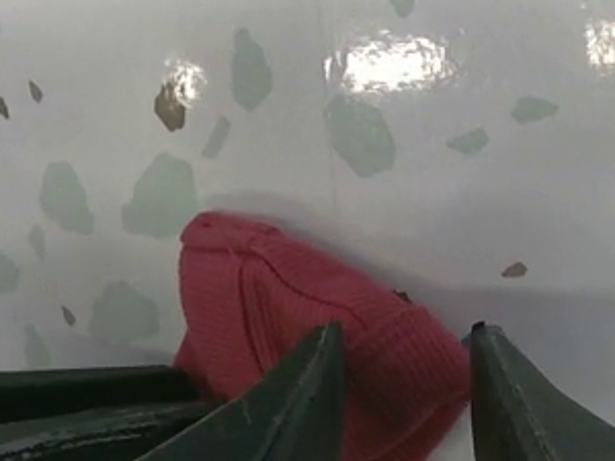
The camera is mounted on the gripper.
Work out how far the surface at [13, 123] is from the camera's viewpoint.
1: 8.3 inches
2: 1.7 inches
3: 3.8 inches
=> 1
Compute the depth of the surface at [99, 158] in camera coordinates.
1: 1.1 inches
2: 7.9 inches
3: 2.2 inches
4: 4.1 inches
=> 2
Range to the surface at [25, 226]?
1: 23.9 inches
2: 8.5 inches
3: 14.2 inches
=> 2
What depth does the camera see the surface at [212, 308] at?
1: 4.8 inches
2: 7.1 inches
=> 2
